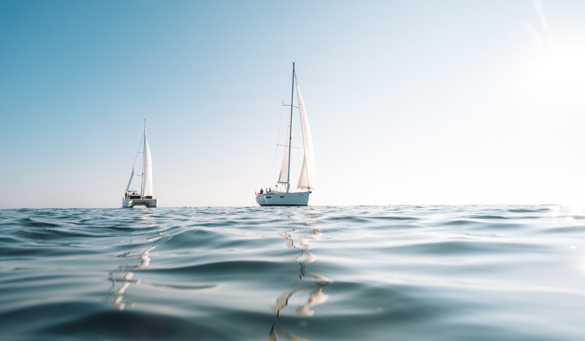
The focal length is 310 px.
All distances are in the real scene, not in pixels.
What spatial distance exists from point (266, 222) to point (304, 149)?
1147 inches

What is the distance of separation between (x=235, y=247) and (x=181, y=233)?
2.15m

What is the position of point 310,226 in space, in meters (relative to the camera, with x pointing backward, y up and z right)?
(-7.14, -1.29, 0.42)

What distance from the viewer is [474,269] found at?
2.79 meters

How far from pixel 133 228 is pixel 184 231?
1.87 meters

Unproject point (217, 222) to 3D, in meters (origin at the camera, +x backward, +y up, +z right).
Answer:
(-8.61, -1.46, -2.10)

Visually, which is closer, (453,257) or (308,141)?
(453,257)

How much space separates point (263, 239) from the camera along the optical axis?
16.3 ft

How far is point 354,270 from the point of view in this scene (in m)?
2.72

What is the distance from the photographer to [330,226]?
7.05m

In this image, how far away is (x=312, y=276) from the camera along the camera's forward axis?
8.13 ft

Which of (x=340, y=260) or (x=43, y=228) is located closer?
(x=340, y=260)

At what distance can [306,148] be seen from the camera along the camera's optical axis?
3738cm

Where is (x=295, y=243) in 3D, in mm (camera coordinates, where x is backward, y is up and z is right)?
(-4352, -1031, 49)

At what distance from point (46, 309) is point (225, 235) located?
375 centimetres

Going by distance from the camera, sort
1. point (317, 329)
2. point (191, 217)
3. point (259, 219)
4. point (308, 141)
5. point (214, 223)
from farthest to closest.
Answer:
point (308, 141) > point (191, 217) > point (259, 219) > point (214, 223) > point (317, 329)

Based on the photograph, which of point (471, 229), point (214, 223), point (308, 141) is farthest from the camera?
point (308, 141)

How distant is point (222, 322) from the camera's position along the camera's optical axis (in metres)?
1.52

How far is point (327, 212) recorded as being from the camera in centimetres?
1489

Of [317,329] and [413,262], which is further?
[413,262]

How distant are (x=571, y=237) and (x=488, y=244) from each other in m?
1.67

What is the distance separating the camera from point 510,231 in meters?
5.68

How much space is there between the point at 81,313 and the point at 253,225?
6.04 m
